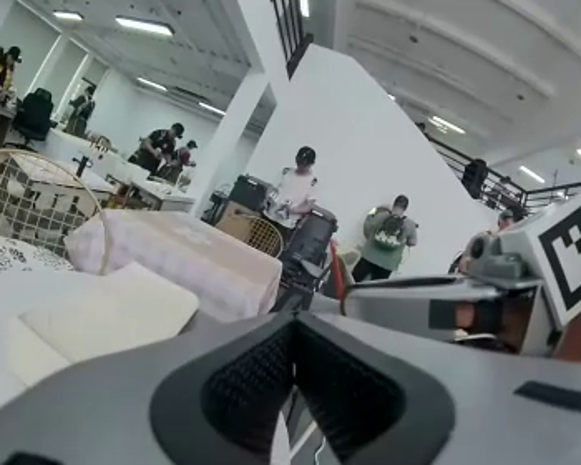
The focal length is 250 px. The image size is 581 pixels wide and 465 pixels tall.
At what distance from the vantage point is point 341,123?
3539 mm

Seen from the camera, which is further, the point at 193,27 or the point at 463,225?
the point at 463,225

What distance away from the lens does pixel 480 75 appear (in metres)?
4.699

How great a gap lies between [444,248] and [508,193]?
3685 millimetres

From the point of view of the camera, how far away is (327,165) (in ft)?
11.771

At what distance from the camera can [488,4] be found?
2890 mm

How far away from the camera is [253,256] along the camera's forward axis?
120.0 cm

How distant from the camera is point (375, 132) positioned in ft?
11.484

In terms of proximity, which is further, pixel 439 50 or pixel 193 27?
pixel 439 50

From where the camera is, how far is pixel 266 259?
1.255 metres

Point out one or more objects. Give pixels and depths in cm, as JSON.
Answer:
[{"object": "box", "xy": [97, 313], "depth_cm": 26.8}]

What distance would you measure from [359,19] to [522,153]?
6.110 meters

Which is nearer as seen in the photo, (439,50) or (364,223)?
(364,223)

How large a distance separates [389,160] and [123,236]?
360.6cm

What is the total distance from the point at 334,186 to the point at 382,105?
1.541m

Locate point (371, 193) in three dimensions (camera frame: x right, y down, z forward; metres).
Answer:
(1.188, -0.556, 3.559)

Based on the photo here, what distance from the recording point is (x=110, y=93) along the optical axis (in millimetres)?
4533

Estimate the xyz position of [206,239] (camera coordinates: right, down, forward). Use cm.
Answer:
(-37.2, 3.9, 109.5)
